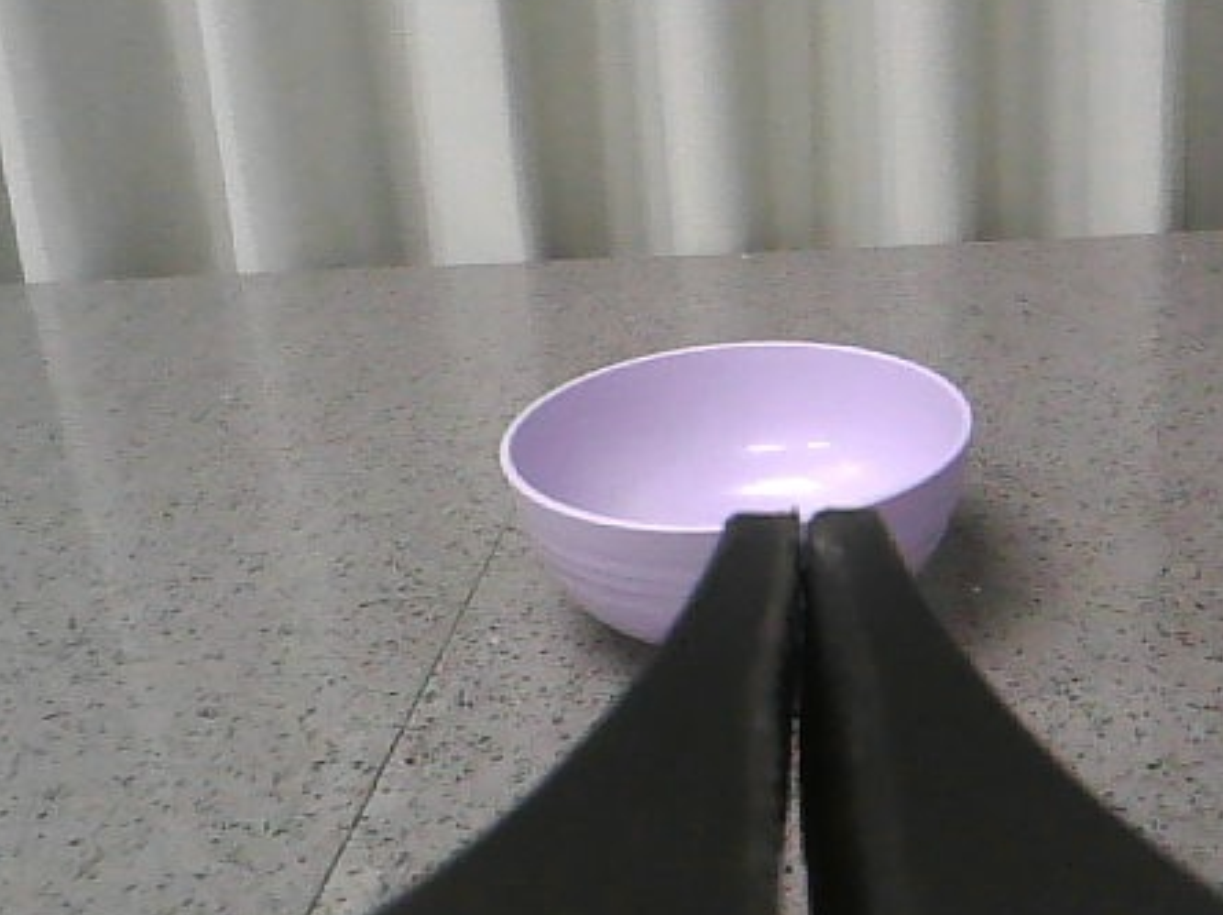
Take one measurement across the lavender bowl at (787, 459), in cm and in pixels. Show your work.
Physical size ≈ 12.7 cm
Edges: (528, 532), (969, 408)
Size in the image = √((969 − 528)² + (532 − 408)²) = 458 px
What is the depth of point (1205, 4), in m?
0.773
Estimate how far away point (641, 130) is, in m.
0.789
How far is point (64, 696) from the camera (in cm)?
37.5
